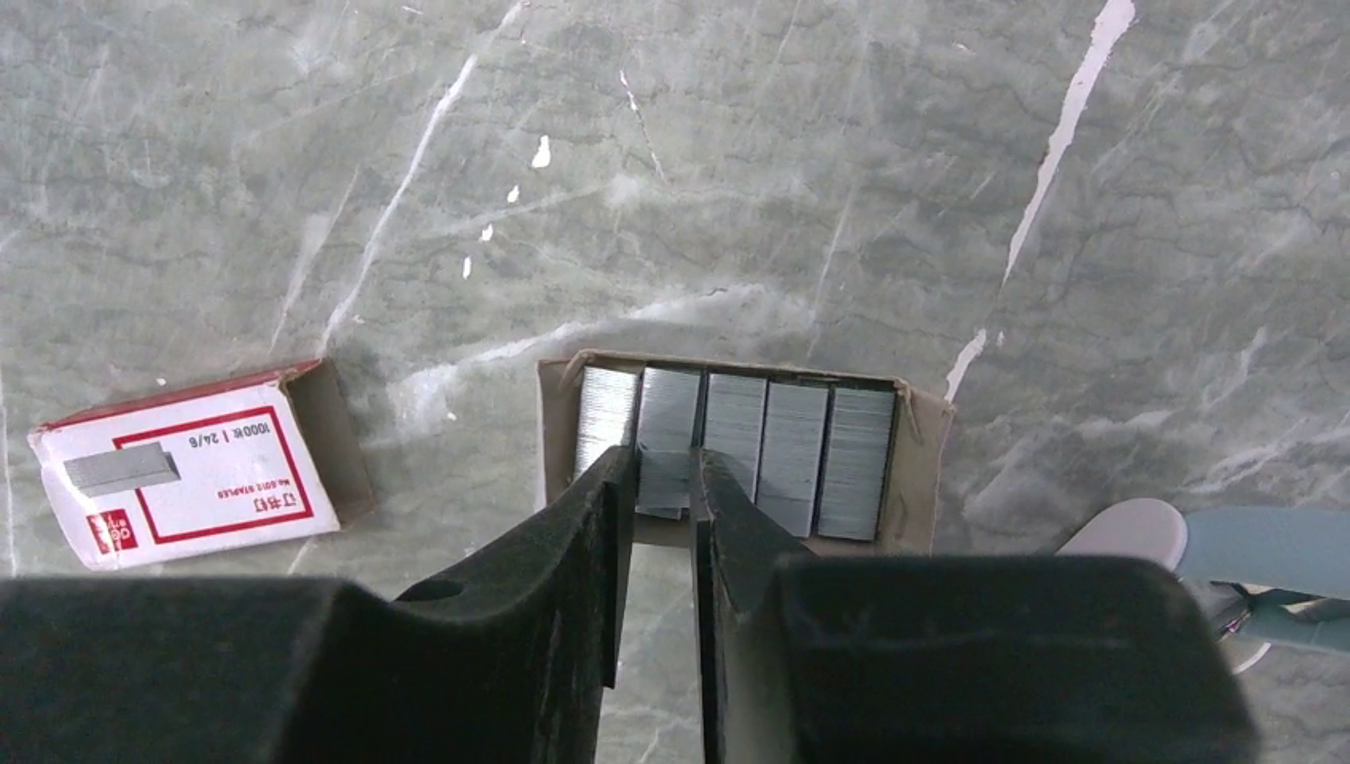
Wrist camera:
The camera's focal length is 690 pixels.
**Question:** What's the overall length of the small red-and-white cardboard box at (209, 468) in cm? Just the number.
**Answer:** 7.1

**Question:** What is the depth value of the small red-and-white cardboard box at (209, 468) in cm? Just the number.
**Answer:** 15.5

**Question:** Width across the small red-and-white cardboard box at (209, 468), please. [cm] Just the number.
**Answer:** 3.8

